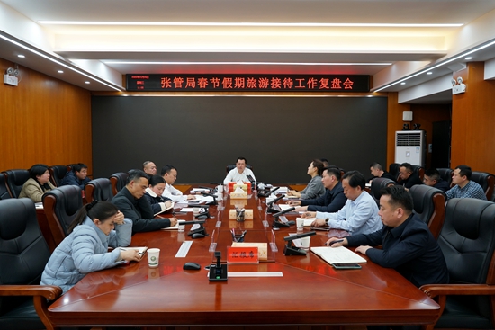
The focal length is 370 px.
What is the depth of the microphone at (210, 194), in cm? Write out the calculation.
Edges: (200, 192), (217, 195)
True span across the view ~ 19.9 cm
Span in pixels = sqrt((217 - 200)**2 + (195 - 192)**2) = 17 px
Distance = focal length * true span / span in pixels = 370 * 19.9 / 17 = 433.1 cm
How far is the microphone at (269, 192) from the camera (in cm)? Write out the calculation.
Edges: (257, 194), (279, 187)
True span across the view ~ 31.0 cm
Span in pixels = sqrt((279 - 257)**2 + (194 - 187)**2) = 23 px
Distance = focal length * true span / span in pixels = 370 * 31.0 / 23 = 498.7 cm
